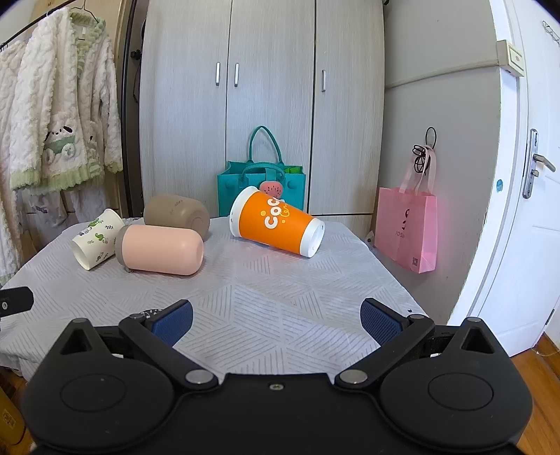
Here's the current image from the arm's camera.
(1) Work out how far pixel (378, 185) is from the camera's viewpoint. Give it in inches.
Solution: 46.6 in from the camera.
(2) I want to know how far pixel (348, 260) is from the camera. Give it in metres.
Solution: 0.401 m, roughly.
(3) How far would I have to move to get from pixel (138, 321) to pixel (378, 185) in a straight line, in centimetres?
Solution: Estimated: 126.9 cm.
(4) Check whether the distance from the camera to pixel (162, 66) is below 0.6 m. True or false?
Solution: false
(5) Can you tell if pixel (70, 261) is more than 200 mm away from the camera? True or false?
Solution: true
